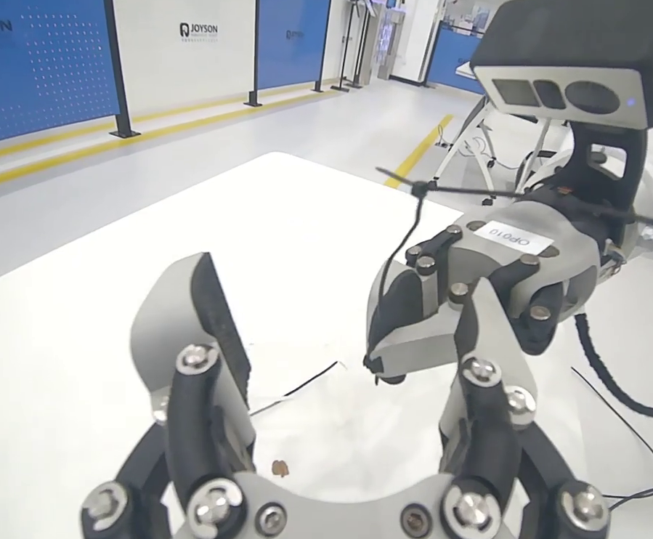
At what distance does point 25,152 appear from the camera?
190.4 centimetres

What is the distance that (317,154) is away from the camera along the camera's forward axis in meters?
2.60

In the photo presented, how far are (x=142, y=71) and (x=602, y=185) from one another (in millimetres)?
2751

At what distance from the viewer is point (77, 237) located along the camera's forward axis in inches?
58.90

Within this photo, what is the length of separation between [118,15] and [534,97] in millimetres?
2619

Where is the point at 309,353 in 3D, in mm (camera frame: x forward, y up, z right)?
(346, -84, -17)

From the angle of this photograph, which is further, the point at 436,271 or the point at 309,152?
the point at 309,152

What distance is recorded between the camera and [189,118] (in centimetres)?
270.2

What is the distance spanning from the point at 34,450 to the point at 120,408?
0.06m

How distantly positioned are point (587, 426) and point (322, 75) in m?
4.21

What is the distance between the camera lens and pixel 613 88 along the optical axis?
10.4 cm

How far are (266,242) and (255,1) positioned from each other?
3.17 metres

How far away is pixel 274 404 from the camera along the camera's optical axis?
0.30 metres

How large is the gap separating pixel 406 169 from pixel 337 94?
216.9cm

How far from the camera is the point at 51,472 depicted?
23.0 cm

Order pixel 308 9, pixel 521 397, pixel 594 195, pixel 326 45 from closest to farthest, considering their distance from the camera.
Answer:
pixel 521 397 < pixel 594 195 < pixel 308 9 < pixel 326 45

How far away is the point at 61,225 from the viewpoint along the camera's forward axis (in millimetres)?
1545

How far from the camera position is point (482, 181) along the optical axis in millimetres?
2536

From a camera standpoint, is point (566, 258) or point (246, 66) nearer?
point (566, 258)

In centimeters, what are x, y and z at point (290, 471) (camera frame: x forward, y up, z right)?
(25.4, -15.1, -2.7)

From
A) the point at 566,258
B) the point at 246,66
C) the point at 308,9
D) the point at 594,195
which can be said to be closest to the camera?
the point at 566,258

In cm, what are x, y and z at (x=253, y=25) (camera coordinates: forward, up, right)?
(287.9, 202.8, -61.3)

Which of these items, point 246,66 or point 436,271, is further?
point 246,66
